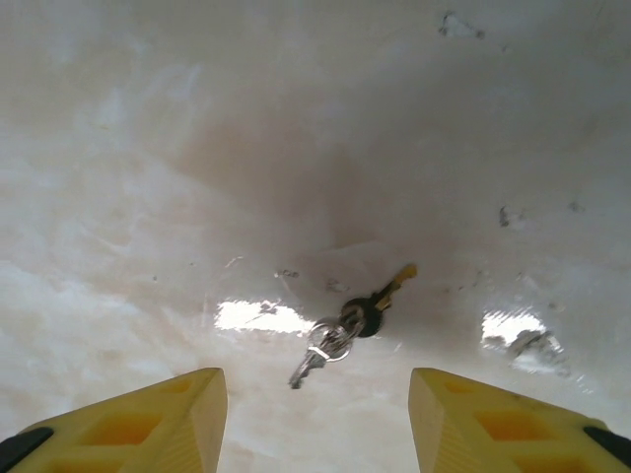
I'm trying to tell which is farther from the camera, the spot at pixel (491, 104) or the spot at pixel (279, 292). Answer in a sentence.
In terms of distance to the camera, between the spot at pixel (491, 104) and the spot at pixel (279, 292) the larger belongs to the spot at pixel (279, 292).

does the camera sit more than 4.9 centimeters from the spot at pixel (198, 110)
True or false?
True.

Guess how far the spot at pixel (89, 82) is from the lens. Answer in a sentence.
From where the picture was taken, the spot at pixel (89, 82) is about 12.8 centimeters away.

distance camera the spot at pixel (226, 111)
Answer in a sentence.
The spot at pixel (226, 111) appears at a camera distance of 12.0 centimeters.

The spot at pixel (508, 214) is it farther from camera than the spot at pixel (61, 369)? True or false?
False.

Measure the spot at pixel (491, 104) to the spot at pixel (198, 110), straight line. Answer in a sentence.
The Euclidean distance from the spot at pixel (491, 104) to the spot at pixel (198, 110) measures 8.6 centimeters.

